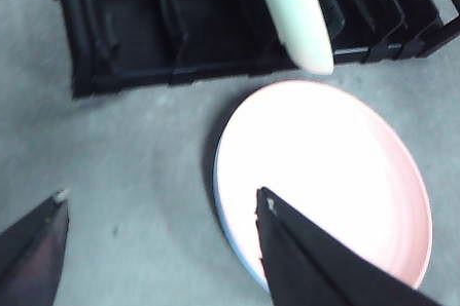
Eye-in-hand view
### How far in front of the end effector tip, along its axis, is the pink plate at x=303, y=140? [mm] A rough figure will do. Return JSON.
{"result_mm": 295}

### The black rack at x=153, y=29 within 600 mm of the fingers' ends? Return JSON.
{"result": true}

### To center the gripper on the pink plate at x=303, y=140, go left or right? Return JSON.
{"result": "right"}

